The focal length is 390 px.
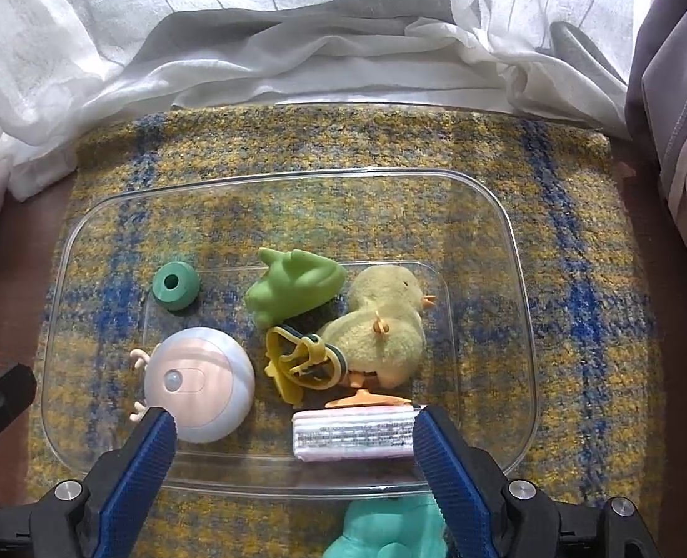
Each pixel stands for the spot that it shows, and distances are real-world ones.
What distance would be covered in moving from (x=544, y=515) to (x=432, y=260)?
0.218 metres

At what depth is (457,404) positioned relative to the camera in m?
0.244

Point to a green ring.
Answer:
(175, 287)

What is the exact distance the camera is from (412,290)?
221 millimetres

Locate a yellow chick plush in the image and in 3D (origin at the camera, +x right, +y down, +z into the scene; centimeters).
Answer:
(381, 330), at (2.0, 2.7, 19.8)

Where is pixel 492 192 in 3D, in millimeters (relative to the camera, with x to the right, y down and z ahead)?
(122, -71, 292)

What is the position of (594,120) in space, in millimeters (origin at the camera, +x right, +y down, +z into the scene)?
(276, -171, 324)

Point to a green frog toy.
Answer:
[294,287]

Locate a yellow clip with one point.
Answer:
(294, 364)

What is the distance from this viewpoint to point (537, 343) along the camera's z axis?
257 millimetres

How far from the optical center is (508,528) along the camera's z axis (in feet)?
0.206

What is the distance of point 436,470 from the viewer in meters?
0.091

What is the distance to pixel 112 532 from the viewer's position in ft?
0.176

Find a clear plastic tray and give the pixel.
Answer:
[506, 230]

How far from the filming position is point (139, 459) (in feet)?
0.246

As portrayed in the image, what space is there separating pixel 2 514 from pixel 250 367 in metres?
0.157

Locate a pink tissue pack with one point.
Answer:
(354, 433)

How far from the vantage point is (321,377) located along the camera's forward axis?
0.664 feet

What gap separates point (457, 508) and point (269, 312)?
0.500ft
